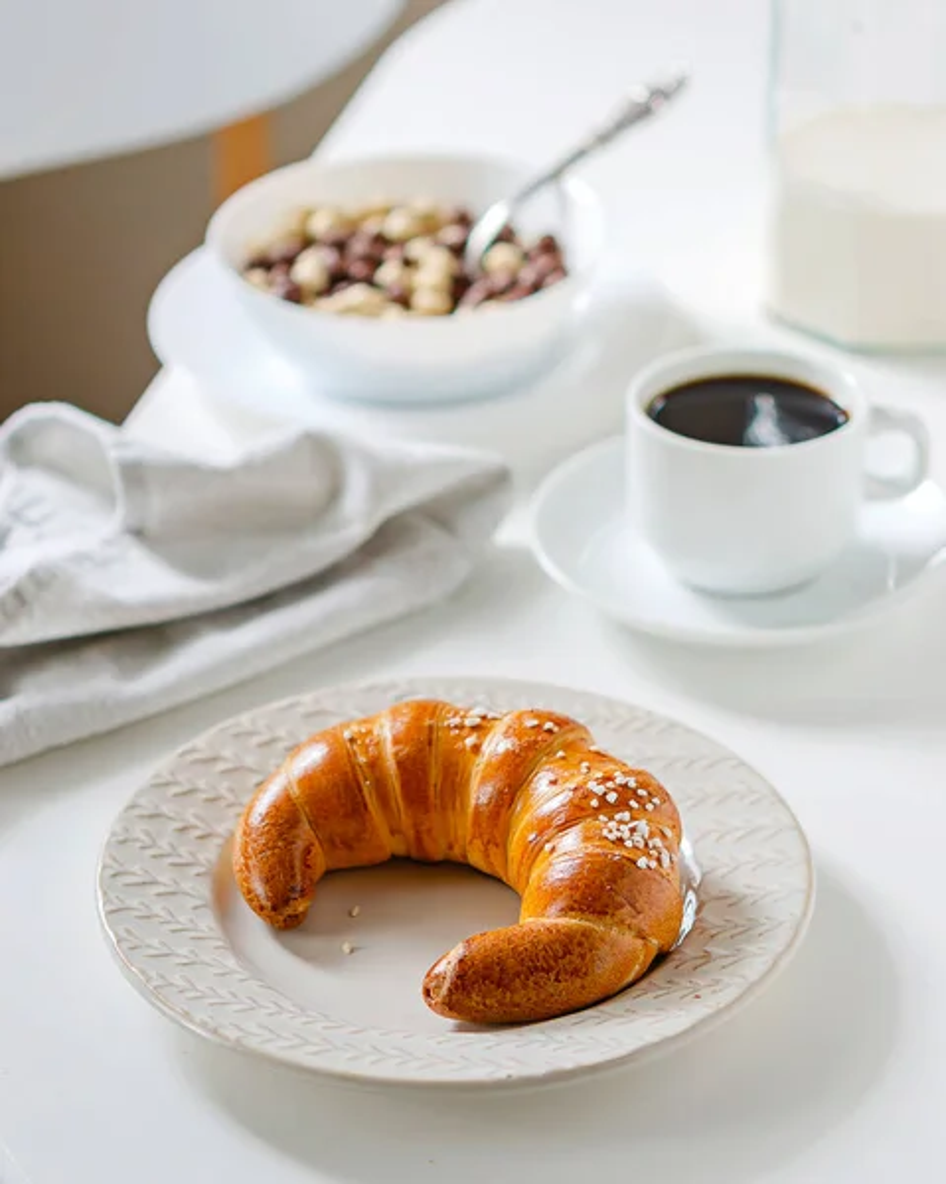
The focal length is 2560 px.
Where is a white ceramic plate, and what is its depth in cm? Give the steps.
Position in the image: (431, 910)
Endpoints: (105, 916), (810, 898)
Apparent size = sqrt((810 - 105)**2 + (916 - 898)**2) = 705 px
True size ~ 19.9 cm
Depth = focal length * true size / apparent size = 2560 * 19.9 / 705 = 72.3 cm
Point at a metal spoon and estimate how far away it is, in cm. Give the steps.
Position in the image: (597, 141)
Endpoints: (465, 251), (686, 74)
Apparent size = sqrt((686 - 465)**2 + (251 - 74)**2) = 283 px
True size ~ 11.6 cm
Depth = focal length * true size / apparent size = 2560 * 11.6 / 283 = 104.9 cm
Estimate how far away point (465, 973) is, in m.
0.69
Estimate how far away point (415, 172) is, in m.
1.09
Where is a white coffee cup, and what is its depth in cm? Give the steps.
Position in the image: (757, 486)
Endpoints: (627, 494), (927, 458)
Apparent size = sqrt((927 - 627)**2 + (494 - 458)**2) = 302 px
True size ~ 10.1 cm
Depth = focal length * true size / apparent size = 2560 * 10.1 / 302 = 85.6 cm
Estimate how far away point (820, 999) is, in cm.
71.6
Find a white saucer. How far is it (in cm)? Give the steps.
Position in the image: (484, 423)
Endpoints: (157, 352), (686, 340)
Apparent size = sqrt((686 - 157)**2 + (352 - 340)**2) = 529 px
True size ~ 21.0 cm
Depth = focal length * true size / apparent size = 2560 * 21.0 / 529 = 101.6 cm
